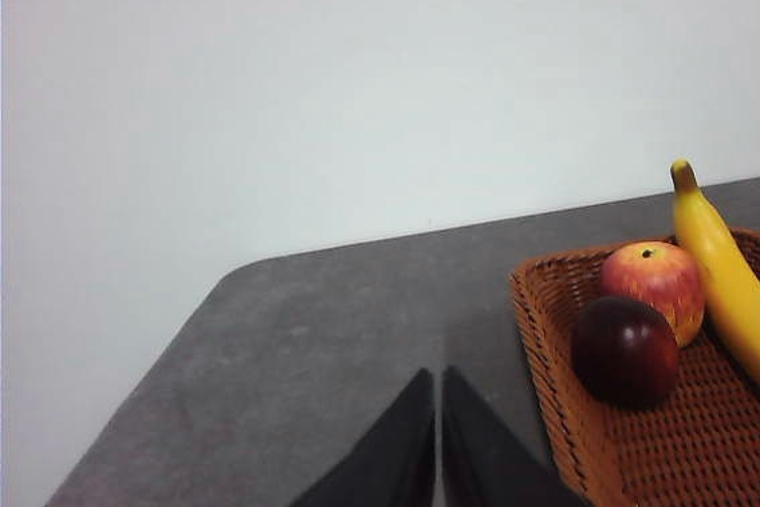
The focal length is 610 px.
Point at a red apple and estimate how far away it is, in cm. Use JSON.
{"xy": [653, 289], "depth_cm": 39.7}
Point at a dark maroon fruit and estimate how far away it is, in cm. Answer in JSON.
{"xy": [626, 349], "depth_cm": 35.4}
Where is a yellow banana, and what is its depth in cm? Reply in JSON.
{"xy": [749, 299], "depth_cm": 38.6}
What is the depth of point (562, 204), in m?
0.752
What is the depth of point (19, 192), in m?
0.713
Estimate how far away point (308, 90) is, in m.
0.687
